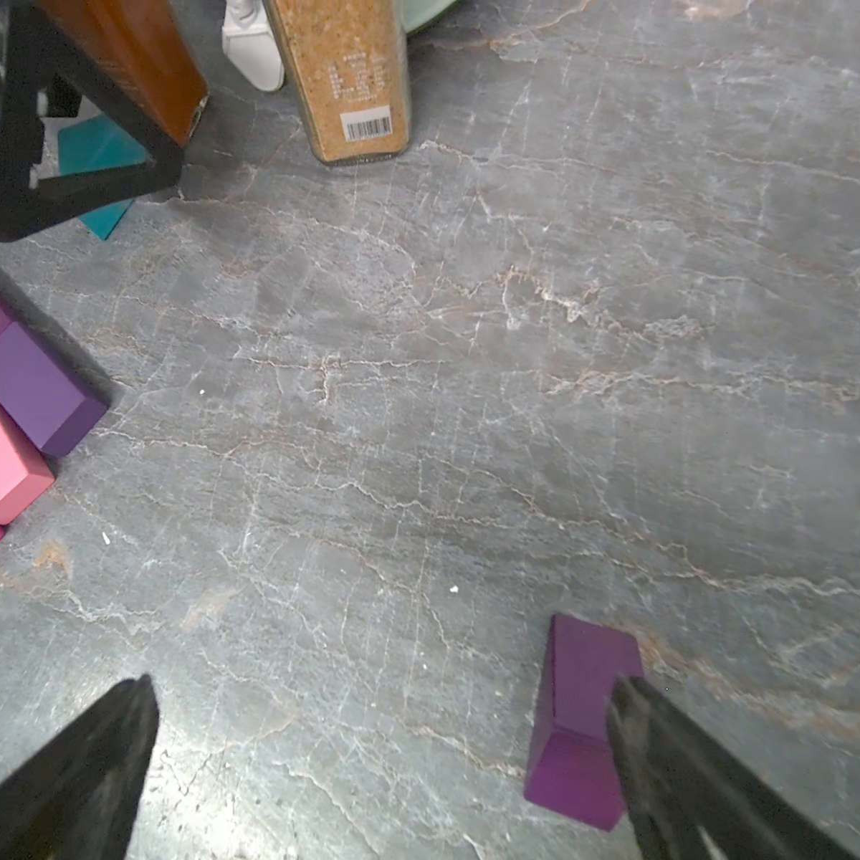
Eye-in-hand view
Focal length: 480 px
the purple block left or right of hand = Right
wrist-cam vertical offset from the gripper axis to the purple block = Down by 1.9 inches
the purple block ahead of fingertips along the gripper's pointing direction = 1.3 inches
